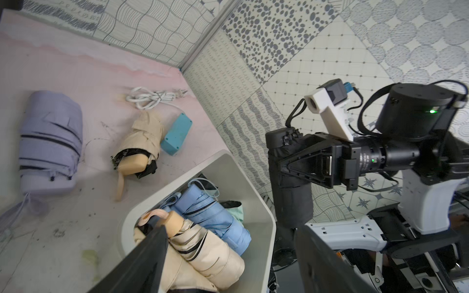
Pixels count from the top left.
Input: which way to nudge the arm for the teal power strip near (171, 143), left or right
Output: Left.
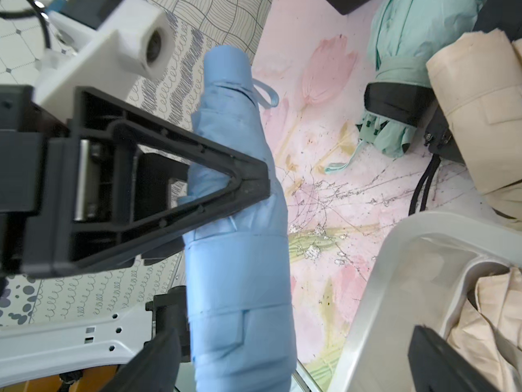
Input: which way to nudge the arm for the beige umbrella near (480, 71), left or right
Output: Right.
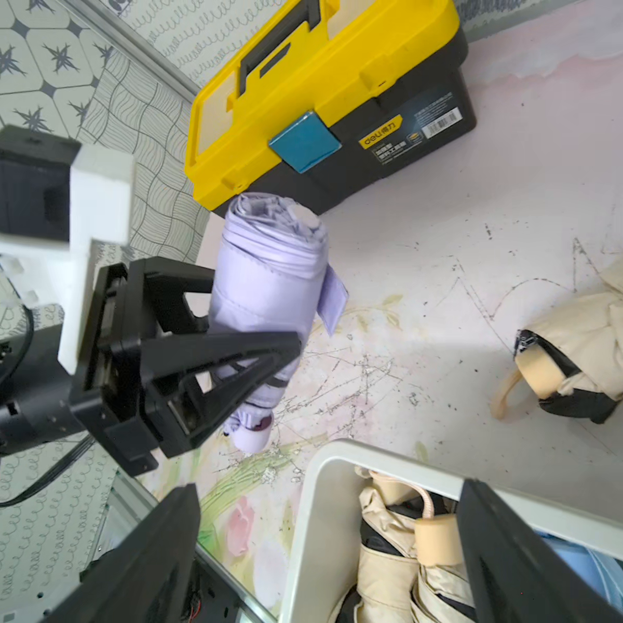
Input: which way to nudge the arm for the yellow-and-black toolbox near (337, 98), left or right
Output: Right.
